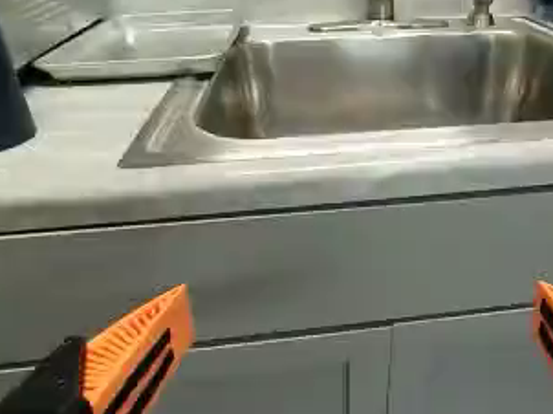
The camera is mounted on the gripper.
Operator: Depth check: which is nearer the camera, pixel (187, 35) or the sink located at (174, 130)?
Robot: The sink located at (174, 130).
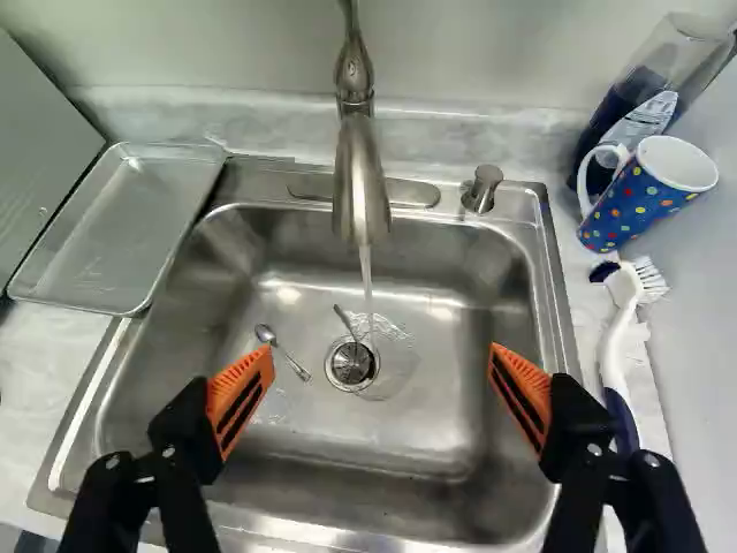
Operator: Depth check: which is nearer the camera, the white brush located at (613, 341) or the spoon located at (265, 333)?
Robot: The white brush.
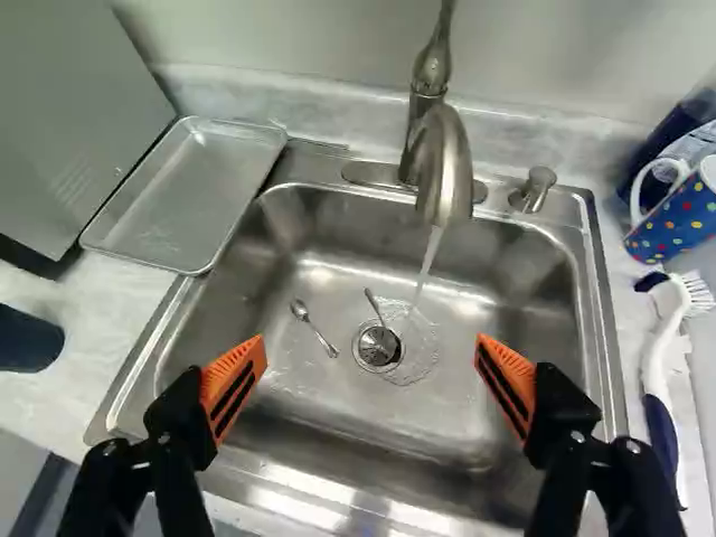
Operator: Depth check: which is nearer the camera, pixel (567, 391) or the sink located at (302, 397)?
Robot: Pixel (567, 391).
